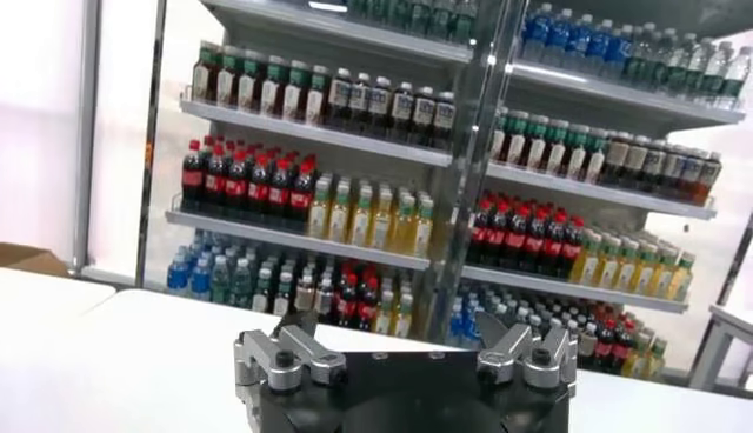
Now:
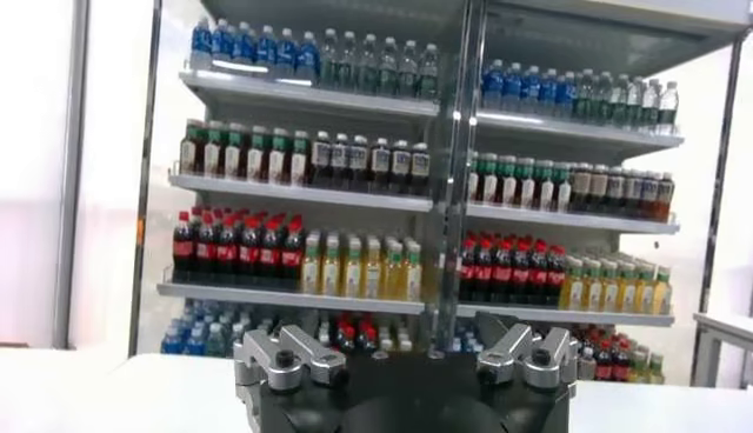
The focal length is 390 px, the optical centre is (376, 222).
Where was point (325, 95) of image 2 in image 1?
[350, 28]
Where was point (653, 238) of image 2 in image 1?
[684, 221]
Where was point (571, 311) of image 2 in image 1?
[580, 286]
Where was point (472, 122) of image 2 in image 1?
[506, 74]
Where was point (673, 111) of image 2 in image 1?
[740, 82]
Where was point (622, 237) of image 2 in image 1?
[651, 216]
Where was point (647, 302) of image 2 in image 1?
[663, 287]
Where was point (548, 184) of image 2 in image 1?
[580, 151]
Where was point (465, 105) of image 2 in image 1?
[501, 53]
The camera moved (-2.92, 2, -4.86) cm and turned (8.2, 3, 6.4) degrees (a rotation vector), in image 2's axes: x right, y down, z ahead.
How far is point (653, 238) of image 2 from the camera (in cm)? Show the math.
Match in image 1: (684, 221)
Lens distortion: small
Without the rotation = (684, 221) rotated by (-8.2, -3, -6.4) degrees = (654, 244)
Shift in y = 244 - 238 = 6 px, too small to triangulate
Depth ≈ 170.0 cm
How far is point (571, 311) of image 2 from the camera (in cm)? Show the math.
Match in image 1: (580, 286)
Lens distortion: small
Without the rotation = (580, 286) rotated by (-8.2, -3, -6.4) degrees = (569, 320)
Shift in y = 320 - 311 = 9 px, too small to triangulate
Depth ≈ 142.9 cm
